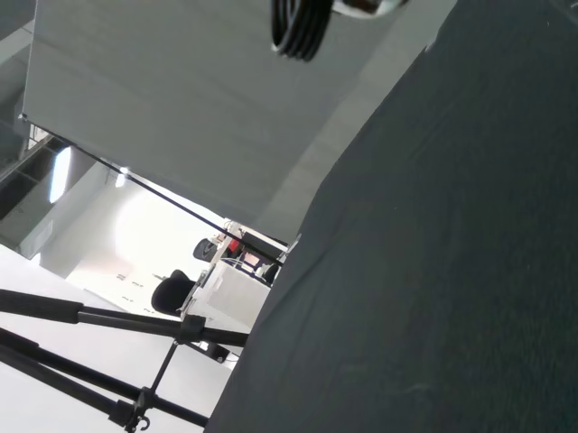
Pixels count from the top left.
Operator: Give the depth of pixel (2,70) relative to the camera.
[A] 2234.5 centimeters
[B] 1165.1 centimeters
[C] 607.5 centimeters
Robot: [C]
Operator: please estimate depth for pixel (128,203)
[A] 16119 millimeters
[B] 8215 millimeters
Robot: [B]
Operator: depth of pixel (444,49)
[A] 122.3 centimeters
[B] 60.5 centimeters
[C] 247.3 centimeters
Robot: [B]
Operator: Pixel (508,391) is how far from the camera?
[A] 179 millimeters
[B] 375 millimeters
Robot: [A]
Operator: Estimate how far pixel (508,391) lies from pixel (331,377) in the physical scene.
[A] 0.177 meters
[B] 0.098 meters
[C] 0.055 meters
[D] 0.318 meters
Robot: [A]
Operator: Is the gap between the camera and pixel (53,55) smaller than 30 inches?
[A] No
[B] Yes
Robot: [A]
